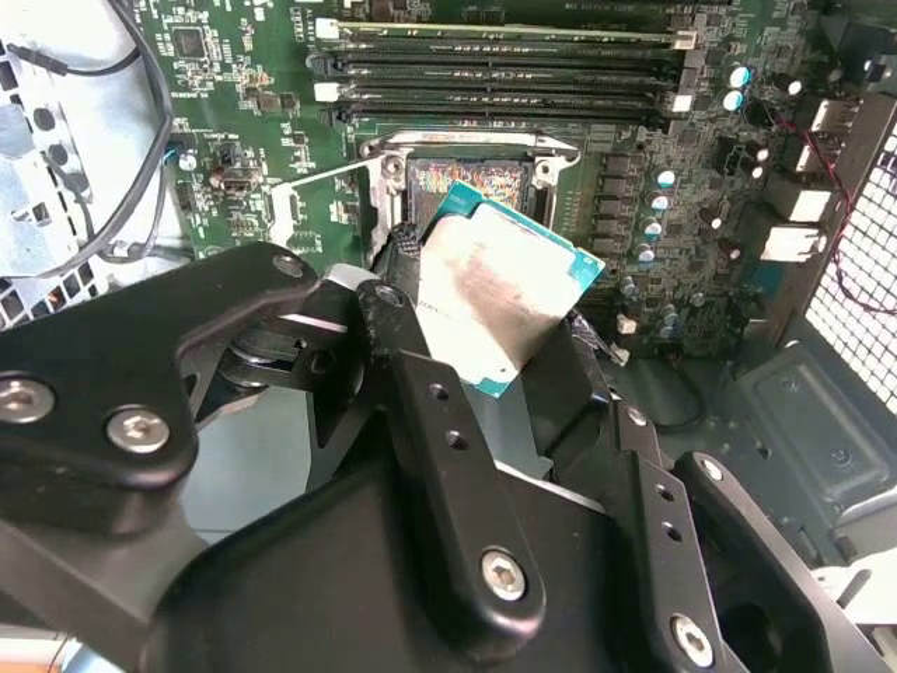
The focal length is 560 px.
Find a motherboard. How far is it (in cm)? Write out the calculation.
Position in the image: (618, 122)
Opposite edges: (177, 178), (816, 178)
Apparent size = 816 - 177 = 639 px
Real size ≈ 29.7 cm
Distance = focal length * real size / apparent size = 560 * 29.7 / 639 = 26.0 cm
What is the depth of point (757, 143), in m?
0.250
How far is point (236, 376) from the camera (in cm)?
9.8
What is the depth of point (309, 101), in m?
0.247
